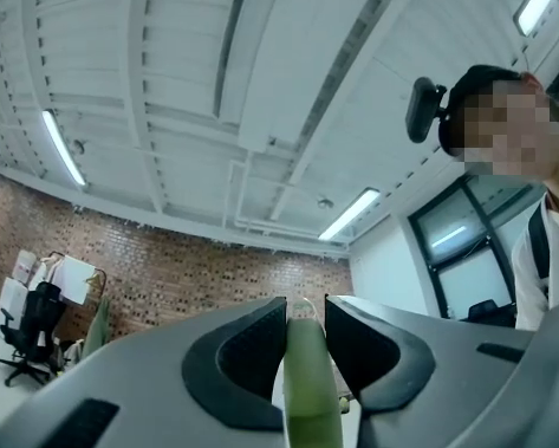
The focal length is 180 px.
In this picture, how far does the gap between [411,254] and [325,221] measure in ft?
4.77

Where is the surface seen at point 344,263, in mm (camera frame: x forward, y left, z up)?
(3252, -1229, -766)

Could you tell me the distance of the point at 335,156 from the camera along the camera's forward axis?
187.5cm

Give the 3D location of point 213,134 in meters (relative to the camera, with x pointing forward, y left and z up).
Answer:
(1.718, 0.721, 0.935)

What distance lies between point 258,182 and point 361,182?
1374mm

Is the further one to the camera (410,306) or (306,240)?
(306,240)

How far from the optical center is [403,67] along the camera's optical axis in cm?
96.8

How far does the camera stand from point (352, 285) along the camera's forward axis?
3034mm

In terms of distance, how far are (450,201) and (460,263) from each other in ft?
2.72

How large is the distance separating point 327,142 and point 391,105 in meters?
0.75

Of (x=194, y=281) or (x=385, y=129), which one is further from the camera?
(x=194, y=281)

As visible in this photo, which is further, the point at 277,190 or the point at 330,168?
the point at 277,190

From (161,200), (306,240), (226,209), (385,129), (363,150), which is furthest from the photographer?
(306,240)

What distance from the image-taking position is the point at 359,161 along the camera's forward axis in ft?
6.23

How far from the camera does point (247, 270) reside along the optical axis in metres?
2.69

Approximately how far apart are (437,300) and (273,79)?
292.6cm

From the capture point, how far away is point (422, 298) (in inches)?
66.38

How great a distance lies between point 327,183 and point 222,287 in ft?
6.68

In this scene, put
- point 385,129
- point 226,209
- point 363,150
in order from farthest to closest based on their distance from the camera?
point 226,209 > point 363,150 > point 385,129

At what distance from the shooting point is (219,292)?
94.51 inches

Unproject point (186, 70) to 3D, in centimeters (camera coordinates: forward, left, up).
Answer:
(114.9, 85.0, 129.0)

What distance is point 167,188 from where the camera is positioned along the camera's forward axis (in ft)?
8.10

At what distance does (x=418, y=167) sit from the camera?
72.75 inches
